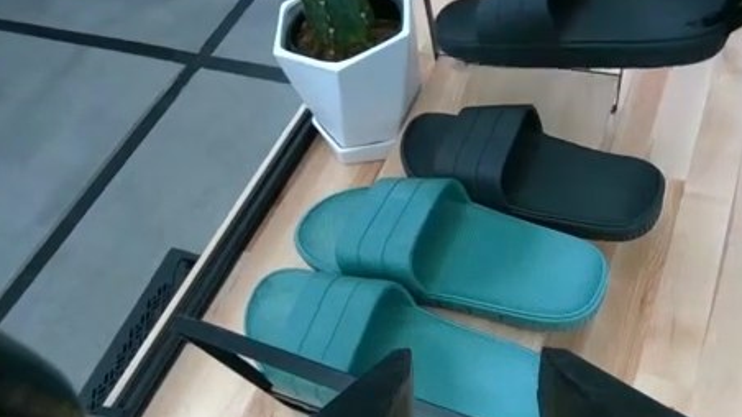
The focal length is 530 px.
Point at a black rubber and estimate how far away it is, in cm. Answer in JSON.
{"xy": [545, 22], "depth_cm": 41.6}
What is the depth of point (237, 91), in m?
1.958
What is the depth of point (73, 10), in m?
2.404
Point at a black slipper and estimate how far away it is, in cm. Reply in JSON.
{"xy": [585, 191], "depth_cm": 44.1}
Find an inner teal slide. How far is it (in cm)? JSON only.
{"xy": [480, 263], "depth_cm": 43.0}
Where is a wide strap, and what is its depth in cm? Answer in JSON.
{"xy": [384, 230], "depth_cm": 44.6}
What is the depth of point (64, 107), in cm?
207.2
